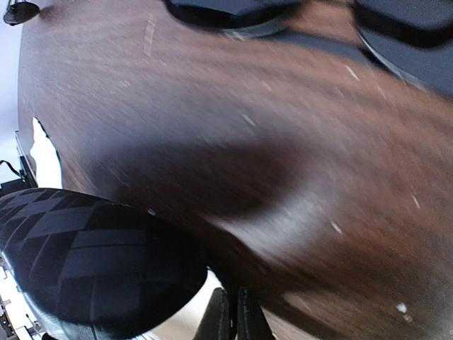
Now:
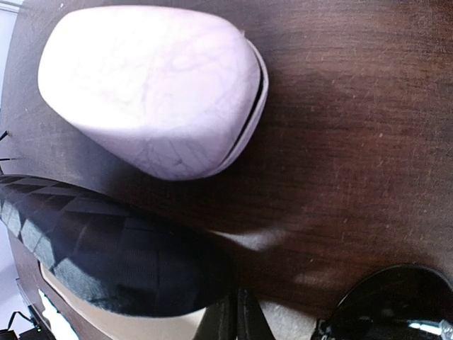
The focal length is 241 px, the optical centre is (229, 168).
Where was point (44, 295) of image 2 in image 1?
[37, 122]
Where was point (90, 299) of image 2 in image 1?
moved
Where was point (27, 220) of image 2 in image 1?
moved
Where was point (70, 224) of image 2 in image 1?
on the gripper
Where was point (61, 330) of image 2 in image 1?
[44, 169]
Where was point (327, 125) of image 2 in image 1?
moved
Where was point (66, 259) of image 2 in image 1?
moved
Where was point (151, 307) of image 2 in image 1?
on the gripper
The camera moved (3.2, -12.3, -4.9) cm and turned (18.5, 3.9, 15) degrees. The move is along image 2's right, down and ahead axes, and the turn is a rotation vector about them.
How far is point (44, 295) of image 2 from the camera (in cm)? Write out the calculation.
Match in image 1: (37, 122)
Lens distortion: too large to triangulate
Depth ≈ 27.2 cm
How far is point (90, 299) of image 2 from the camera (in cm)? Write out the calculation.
Match in image 1: it moved, so can't triangulate
Depth ≈ 5.2 cm
